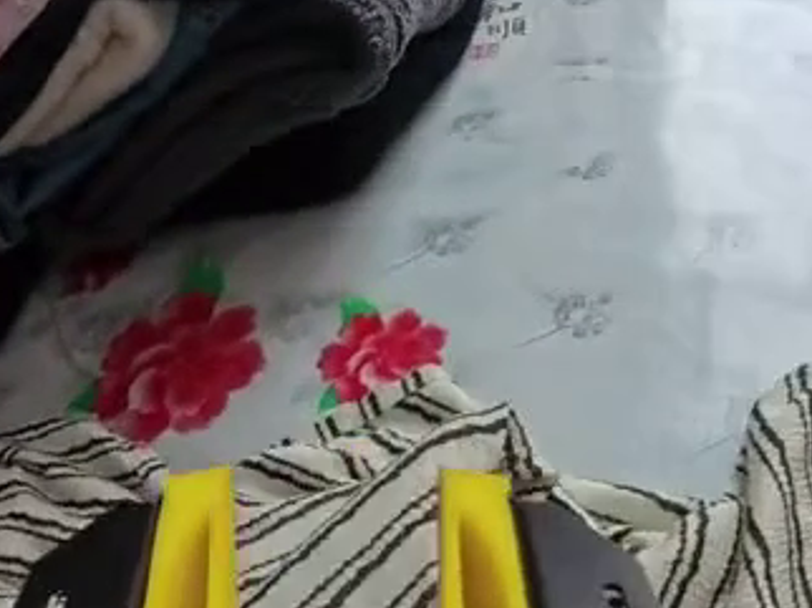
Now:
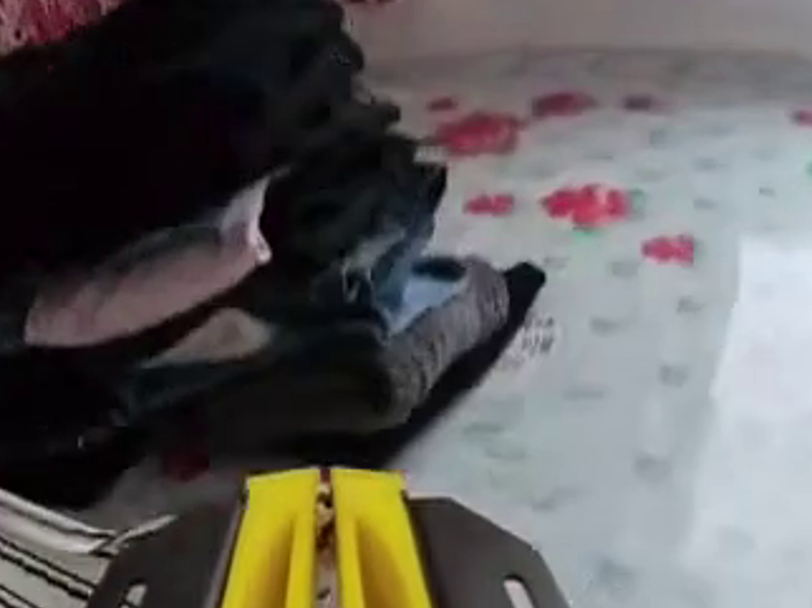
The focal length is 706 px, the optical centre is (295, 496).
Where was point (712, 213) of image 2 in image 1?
out of view
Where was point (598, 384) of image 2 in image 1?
[596, 53]
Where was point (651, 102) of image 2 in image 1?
out of view
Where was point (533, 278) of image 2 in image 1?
out of view
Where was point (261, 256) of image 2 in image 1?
out of view
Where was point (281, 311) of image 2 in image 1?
out of view
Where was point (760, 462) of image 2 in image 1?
out of view
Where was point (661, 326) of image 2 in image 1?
out of view
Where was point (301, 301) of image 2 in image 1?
out of view
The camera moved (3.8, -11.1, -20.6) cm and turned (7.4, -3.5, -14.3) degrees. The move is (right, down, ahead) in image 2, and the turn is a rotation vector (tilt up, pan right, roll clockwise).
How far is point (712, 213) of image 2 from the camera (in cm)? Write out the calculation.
Match in image 1: out of view, so can't triangulate
Depth: about 85.2 cm
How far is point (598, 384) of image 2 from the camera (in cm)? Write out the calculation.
Match in image 1: (596, 53)
Lens distortion: too large to triangulate
Depth: about 72.1 cm
